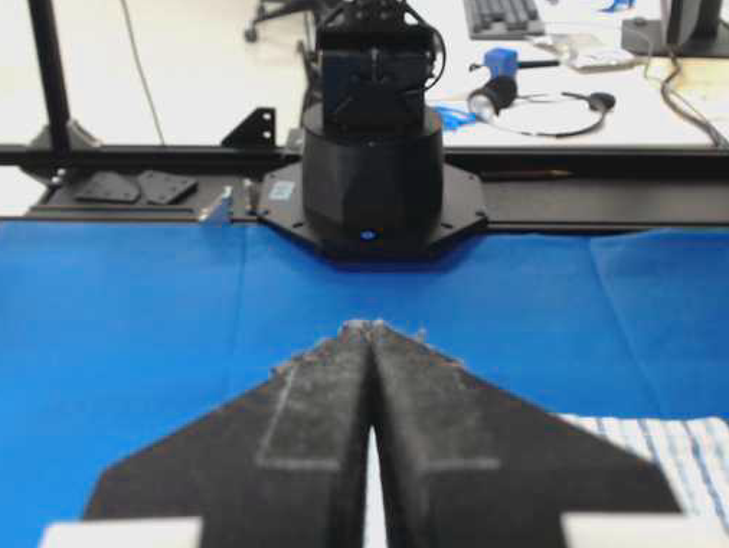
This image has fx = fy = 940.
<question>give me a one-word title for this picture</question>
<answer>gripper</answer>
<question>How far into the scene is the keyboard at <502, 7>, counting from the camera?</question>
<answer>Approx. 161.4 cm.</answer>
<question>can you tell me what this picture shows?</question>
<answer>a dark gripper points across a blue-covered table toward a black robot arm base, with a striped cloth at the lower right and a desk with a keyboard and headset behind.</answer>
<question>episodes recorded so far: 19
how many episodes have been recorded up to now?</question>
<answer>19 episodes</answer>
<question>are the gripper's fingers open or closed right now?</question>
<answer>pretty much closed</answer>
<question>How far away does point <689, 172> sit from the point where this was shot?</question>
<answer>Approx. 92.8 cm.</answer>
